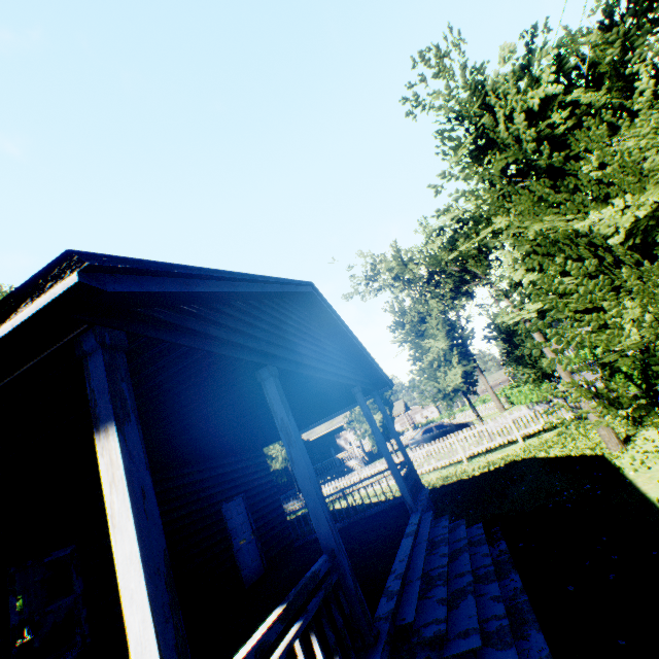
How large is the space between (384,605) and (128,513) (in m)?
3.91

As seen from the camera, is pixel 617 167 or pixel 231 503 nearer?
pixel 617 167

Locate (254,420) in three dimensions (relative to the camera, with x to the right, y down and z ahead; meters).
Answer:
(-1.73, 2.11, 7.64)

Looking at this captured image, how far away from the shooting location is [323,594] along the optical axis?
3.32m

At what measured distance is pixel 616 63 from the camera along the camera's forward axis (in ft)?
10.4

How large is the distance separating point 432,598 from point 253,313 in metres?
4.82

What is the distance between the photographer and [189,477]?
29.4 feet

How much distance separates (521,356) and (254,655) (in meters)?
19.4

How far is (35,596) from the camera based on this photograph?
12555mm

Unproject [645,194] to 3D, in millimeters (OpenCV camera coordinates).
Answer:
(2447, -1050, 2555)

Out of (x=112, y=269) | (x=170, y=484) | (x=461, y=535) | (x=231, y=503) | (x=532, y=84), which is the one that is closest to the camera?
(x=112, y=269)

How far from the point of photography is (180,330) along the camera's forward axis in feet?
10.9

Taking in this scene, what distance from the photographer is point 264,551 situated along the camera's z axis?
10.0 metres

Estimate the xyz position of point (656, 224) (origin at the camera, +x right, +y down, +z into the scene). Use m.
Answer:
(2.81, -0.90, 2.83)

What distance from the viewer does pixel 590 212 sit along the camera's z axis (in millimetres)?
3242

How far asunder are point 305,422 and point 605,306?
9752 millimetres

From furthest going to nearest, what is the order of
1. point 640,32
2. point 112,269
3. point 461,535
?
point 461,535 > point 640,32 > point 112,269

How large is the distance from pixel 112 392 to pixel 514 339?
1958 cm

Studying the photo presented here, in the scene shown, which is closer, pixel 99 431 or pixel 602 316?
pixel 99 431

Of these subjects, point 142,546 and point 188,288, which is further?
point 188,288

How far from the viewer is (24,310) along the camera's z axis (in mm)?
1939

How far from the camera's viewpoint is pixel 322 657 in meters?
2.89

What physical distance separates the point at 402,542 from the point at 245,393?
168 inches
